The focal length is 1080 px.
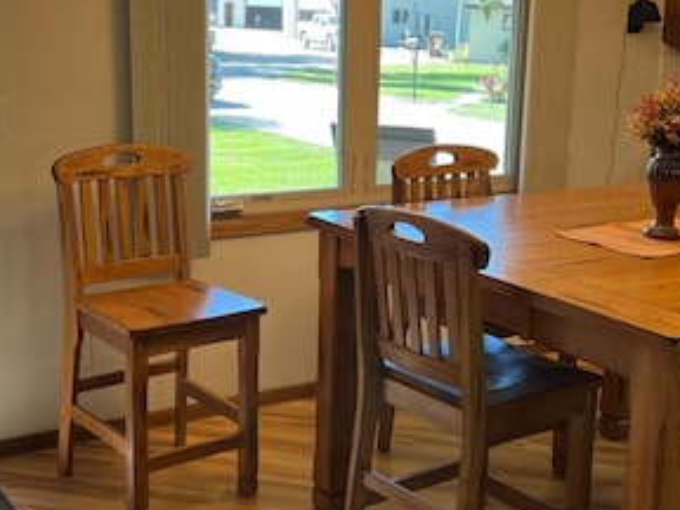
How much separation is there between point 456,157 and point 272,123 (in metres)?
0.75

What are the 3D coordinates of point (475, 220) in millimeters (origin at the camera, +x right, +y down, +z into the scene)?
(384, -97, 3040)

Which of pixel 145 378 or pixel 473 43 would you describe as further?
pixel 473 43

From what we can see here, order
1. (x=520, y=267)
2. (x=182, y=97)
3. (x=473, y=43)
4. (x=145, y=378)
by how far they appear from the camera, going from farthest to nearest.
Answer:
1. (x=473, y=43)
2. (x=182, y=97)
3. (x=145, y=378)
4. (x=520, y=267)

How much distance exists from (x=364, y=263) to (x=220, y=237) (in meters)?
1.30

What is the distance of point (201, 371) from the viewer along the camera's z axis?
3875 mm

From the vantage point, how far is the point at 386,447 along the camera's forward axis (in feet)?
11.8

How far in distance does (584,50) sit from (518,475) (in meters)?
1.91

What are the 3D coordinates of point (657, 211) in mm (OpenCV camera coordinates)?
(845, -116, 2853)

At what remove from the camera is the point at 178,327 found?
302 centimetres

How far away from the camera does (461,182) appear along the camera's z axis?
358cm

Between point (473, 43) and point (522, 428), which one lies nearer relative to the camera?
point (522, 428)

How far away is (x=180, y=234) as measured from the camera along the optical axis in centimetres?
349

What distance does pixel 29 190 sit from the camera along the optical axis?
11.2 ft

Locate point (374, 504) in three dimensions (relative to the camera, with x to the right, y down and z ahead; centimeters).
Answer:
(10, 73, 313)

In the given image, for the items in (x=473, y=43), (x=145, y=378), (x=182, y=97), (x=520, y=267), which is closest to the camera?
(x=520, y=267)

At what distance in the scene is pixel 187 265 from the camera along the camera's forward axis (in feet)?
11.5

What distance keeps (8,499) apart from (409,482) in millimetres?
1262

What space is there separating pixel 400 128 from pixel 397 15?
1.42 feet

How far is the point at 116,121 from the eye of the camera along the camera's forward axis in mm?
3523

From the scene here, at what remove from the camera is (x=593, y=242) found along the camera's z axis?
2787 mm

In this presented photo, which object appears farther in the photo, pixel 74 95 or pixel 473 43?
pixel 473 43

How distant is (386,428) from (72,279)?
3.74ft
